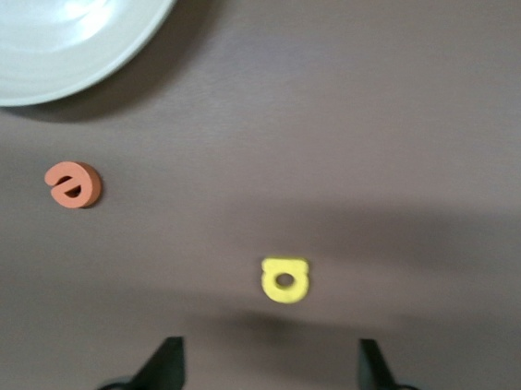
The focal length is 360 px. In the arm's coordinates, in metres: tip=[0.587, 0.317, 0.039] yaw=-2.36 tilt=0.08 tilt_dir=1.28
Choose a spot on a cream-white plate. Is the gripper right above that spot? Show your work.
Cream-white plate: at (60, 45)
Going straight down, the gripper lands at: (283, 313)
Gap right in the picture ≈ -0.109 m
Gap up in the picture ≈ 0.146 m
Picture right, in the arm's axes = (cos(yaw), sin(yaw)) = (cos(-2.36), sin(-2.36)) = (-0.710, -0.704)
Picture up, in the arm's axes = (-sin(yaw), cos(yaw)) = (0.704, -0.710)
Move = gap right * picture right + gap up * picture up = -0.109 * (-0.710, -0.704) + 0.146 * (0.704, -0.710) = (0.180, -0.027) m
Goal = tip + move = (0.587, 0.317) + (0.180, -0.027) = (0.767, 0.290) m
Distance to move = sqrt(0.180^2 + (-0.027)^2) = 0.182 m
Lined up (within 0.02 m)? 0.182 >= 0.02, so no
